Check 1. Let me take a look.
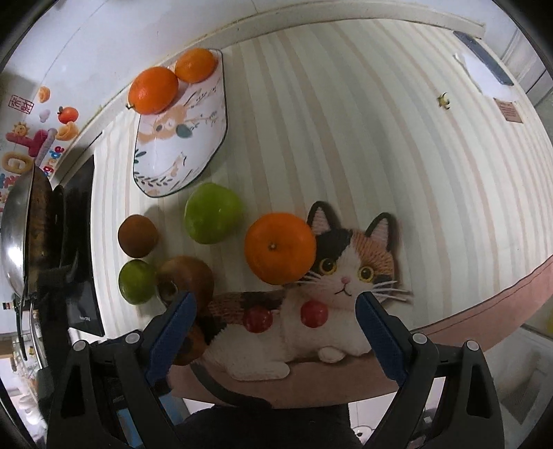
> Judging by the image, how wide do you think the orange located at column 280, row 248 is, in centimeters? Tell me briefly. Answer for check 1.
The width across the orange located at column 280, row 248 works out to 6.1 centimeters.
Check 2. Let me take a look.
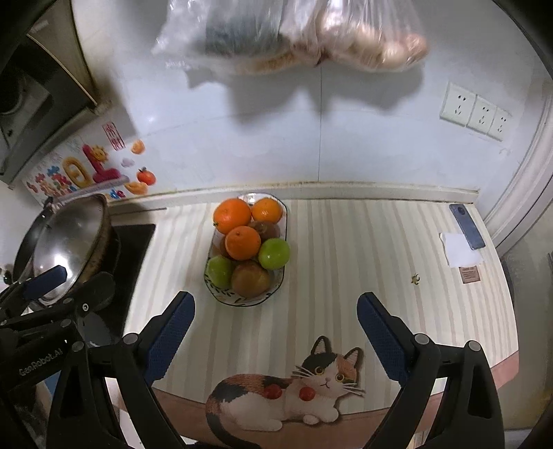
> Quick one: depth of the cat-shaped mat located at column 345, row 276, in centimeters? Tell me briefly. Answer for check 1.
The camera is separated from the cat-shaped mat located at column 345, row 276 by 19.7 centimeters.
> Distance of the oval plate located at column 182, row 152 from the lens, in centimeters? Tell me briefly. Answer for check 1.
Measured from the camera, the oval plate located at column 182, row 152 is 25.0 centimeters away.
